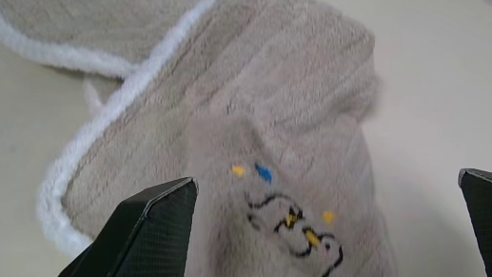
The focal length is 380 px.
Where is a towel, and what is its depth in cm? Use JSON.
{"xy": [246, 97], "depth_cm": 18.4}
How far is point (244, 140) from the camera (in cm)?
17.1
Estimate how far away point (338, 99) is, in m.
0.194
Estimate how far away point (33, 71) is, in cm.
19.2
